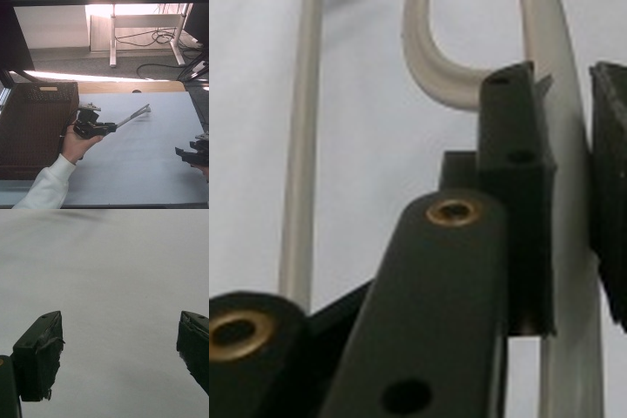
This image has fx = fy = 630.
Say whether the spot at (616, 259) is located less than 22 cm from the camera that shot this. (yes/no)
Yes.
Verify: the spot at (625, 213) has smaller depth from the camera than the spot at (317, 239). (yes/no)
Yes.
The spot at (355, 102) closer than 20 cm to the lens? (yes/no)
No.
How do the spot at (535, 123) and the spot at (227, 160) compare, which is closer to the camera?
spot at (535, 123)
Camera distance of the spot at (550, 210) (cm)? Number only.
8.6
